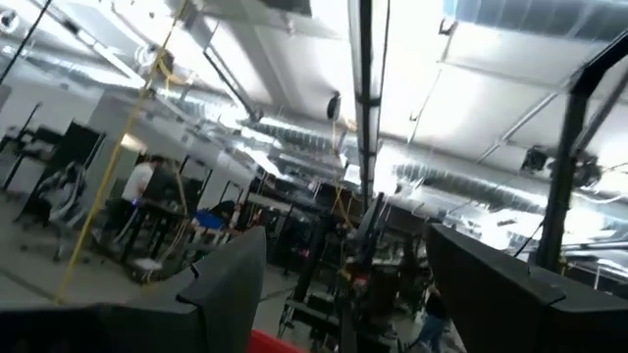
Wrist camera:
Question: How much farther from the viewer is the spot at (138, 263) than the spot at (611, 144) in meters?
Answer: 0.97 meters

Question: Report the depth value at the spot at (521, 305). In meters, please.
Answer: 0.06 meters

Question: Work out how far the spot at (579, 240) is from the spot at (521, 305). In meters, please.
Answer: 5.86 meters

